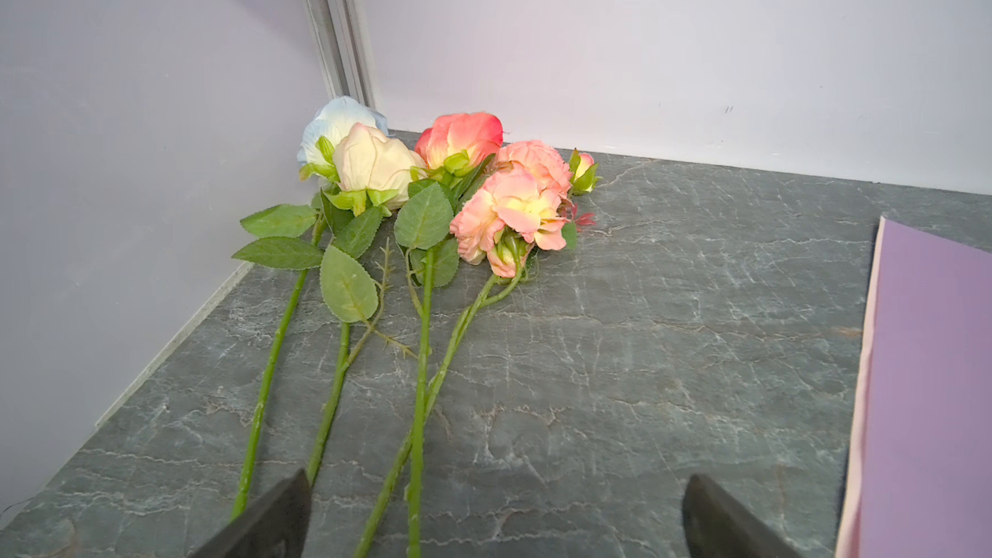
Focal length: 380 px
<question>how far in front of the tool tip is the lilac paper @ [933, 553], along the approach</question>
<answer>Approximately 3.0 centimetres</answer>
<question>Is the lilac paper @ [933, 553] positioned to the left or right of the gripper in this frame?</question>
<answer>Right</answer>
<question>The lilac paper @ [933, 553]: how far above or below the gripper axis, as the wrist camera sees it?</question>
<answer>7.6 centimetres down</answer>
